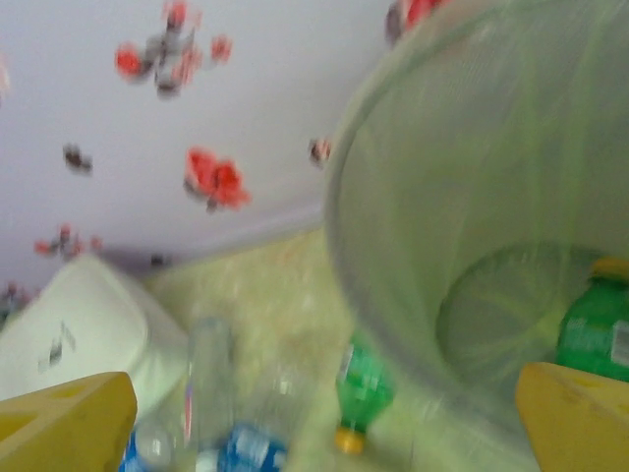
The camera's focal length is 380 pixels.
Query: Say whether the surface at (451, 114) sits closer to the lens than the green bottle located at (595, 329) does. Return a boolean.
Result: true
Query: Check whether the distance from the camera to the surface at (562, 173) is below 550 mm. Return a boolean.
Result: true
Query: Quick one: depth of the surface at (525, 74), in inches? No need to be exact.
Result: The surface at (525, 74) sits about 10 in away.
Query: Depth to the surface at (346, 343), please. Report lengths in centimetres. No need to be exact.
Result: It's about 46 cm away.
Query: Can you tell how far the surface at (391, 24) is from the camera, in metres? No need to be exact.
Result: The depth is 0.37 m.
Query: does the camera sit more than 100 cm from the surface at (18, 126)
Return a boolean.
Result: false
